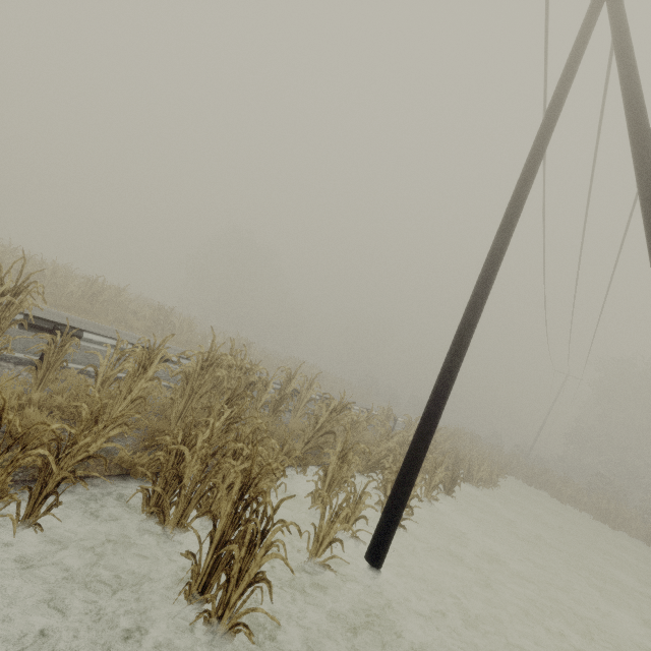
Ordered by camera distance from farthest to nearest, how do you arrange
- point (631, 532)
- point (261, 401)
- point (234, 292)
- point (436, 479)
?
point (234, 292)
point (631, 532)
point (436, 479)
point (261, 401)

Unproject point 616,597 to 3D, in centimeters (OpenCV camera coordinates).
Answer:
(893, 833, 997)

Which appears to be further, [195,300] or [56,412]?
[195,300]

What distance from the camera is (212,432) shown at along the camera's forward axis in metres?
4.03

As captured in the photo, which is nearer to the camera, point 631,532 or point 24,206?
point 631,532

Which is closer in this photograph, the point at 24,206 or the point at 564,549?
the point at 564,549

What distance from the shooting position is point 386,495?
701 cm

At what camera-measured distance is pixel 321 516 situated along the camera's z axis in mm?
4633

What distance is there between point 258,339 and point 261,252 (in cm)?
1556

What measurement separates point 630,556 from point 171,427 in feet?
79.3

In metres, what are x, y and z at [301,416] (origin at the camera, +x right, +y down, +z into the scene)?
(-0.76, 2.91, 10.41)

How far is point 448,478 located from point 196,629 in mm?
10195

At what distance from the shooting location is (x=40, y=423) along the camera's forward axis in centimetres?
256

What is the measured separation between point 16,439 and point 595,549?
2218 centimetres

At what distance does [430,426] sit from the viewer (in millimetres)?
5059

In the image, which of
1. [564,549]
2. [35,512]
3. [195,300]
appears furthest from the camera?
[195,300]

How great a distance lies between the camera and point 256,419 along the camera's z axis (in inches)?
193

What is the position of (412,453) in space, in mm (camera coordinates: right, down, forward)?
(1350, 1981, 5051)

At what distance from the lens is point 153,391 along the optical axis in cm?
573

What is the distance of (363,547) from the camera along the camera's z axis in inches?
246
